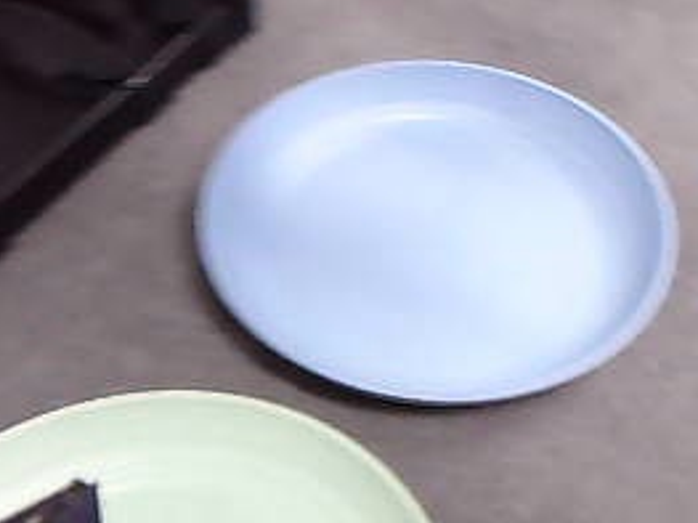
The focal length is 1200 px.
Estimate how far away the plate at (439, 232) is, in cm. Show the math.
Real span ≈ 20.3 cm
Edges: (197, 232), (675, 232)
Span in pixels = 675 - 197 = 478 px
Depth = focal length · real span / span in pixels = 1200 · 20.3 / 478 = 51.0 cm
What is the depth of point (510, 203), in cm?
54.9
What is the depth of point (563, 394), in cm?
48.5
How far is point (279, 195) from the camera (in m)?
0.537
